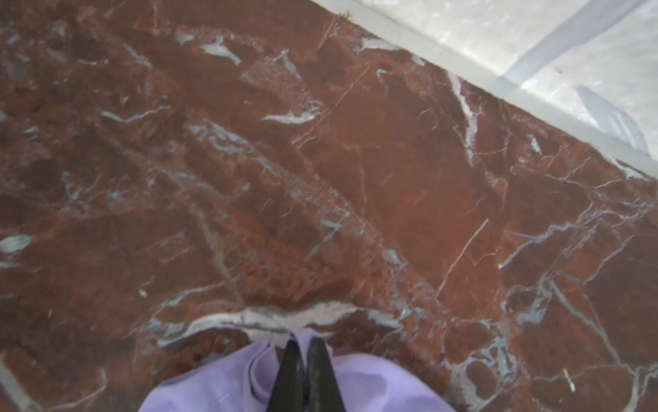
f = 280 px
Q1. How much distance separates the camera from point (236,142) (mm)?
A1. ~158 mm

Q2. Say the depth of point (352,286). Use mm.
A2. ~160 mm

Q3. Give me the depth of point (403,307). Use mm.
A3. ~165 mm

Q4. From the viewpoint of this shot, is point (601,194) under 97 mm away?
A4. no

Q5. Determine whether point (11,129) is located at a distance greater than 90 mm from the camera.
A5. yes

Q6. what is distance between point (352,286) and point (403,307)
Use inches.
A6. ~1.3 in

